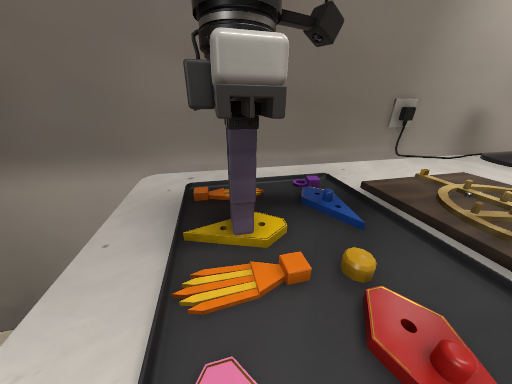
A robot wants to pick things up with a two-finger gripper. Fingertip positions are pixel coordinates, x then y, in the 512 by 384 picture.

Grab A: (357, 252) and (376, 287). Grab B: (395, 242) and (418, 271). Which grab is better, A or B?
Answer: A

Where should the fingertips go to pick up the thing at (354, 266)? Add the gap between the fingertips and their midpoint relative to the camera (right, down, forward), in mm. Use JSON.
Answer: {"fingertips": [[330, 257], [387, 280]], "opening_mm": 51, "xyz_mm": [100, 75, 189]}

